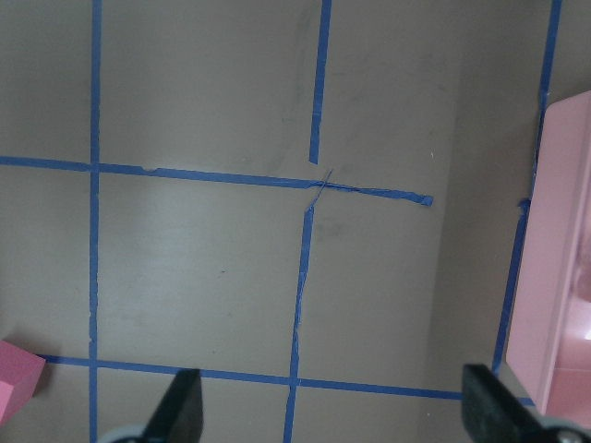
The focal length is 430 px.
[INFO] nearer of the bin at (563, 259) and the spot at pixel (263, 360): bin at (563, 259)
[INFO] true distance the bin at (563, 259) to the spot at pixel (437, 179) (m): 0.145
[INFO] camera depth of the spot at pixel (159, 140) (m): 0.473
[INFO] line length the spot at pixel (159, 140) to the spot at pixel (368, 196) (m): 0.239
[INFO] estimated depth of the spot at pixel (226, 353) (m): 0.511
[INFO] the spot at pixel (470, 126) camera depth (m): 0.459
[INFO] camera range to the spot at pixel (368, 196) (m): 0.475
